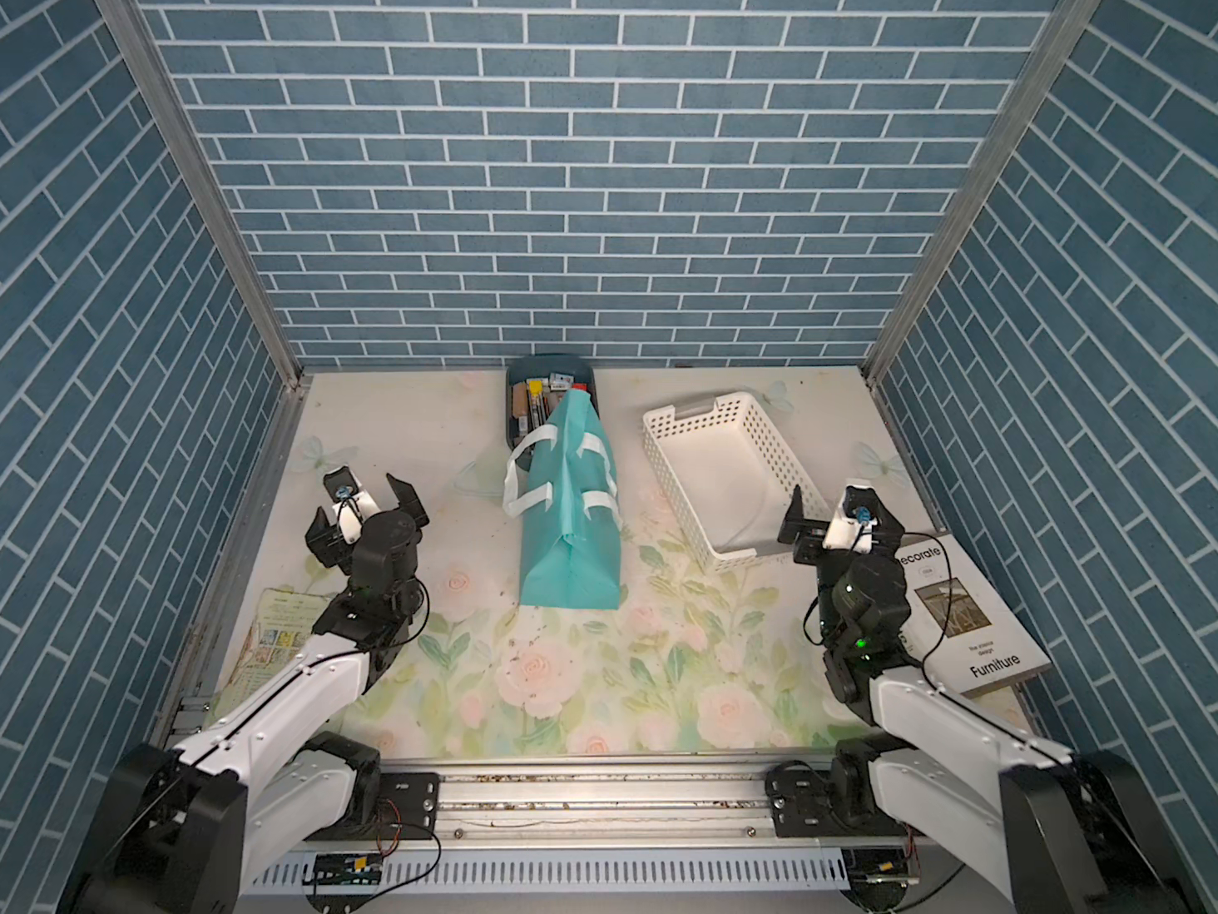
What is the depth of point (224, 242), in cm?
101.4
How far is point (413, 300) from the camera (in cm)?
113.6
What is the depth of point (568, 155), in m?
0.93
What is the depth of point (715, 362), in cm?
128.1
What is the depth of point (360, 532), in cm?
64.0
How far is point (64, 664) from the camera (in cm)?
69.5
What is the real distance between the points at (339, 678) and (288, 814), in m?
0.12
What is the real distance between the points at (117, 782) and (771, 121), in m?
1.03
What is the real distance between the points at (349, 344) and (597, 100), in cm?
66.4
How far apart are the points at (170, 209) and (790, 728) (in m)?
1.14
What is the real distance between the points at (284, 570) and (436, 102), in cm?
74.0
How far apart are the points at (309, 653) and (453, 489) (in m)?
0.50
